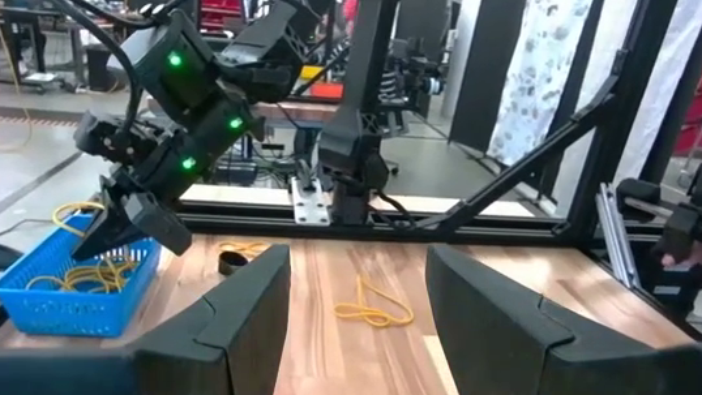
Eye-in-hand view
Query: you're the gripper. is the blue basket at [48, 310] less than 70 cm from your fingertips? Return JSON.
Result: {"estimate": true}
